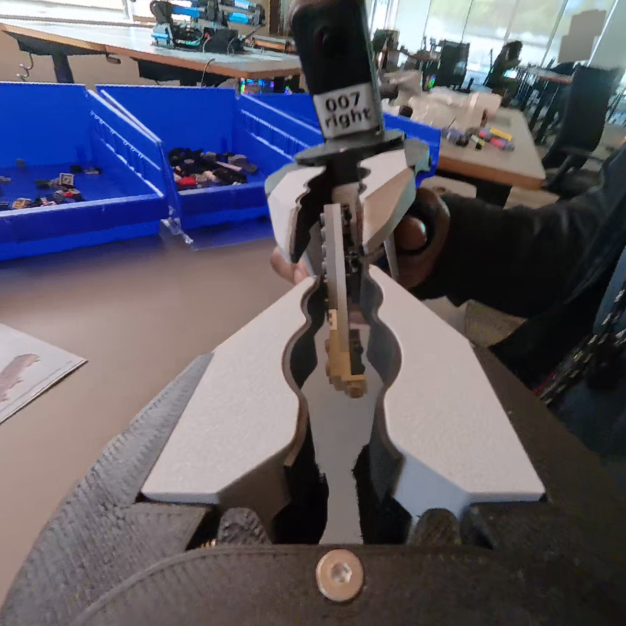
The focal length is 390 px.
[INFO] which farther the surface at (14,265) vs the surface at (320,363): The surface at (14,265)
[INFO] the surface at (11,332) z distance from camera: 31.7 cm
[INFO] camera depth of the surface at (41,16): 270.9 cm
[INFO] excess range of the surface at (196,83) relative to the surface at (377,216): 184.9 cm
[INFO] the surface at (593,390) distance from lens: 19.9 cm
